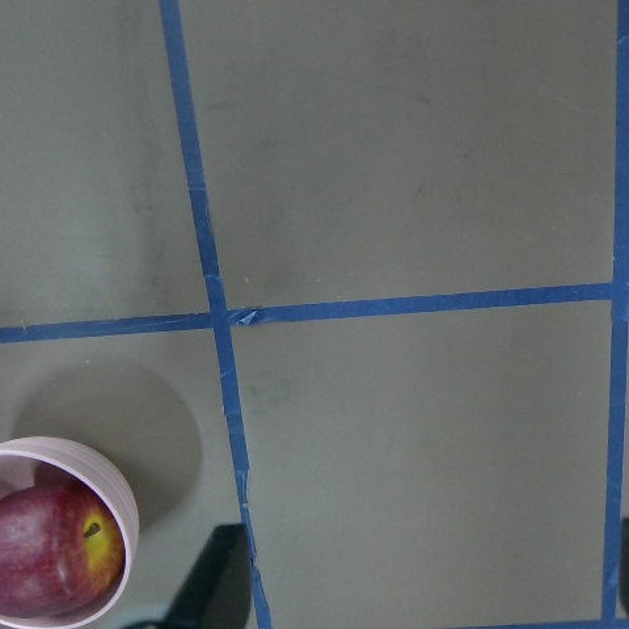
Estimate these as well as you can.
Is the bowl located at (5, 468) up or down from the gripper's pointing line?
Down

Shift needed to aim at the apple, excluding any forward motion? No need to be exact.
19 centimetres to the left, 8 centimetres down

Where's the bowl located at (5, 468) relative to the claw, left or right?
Left

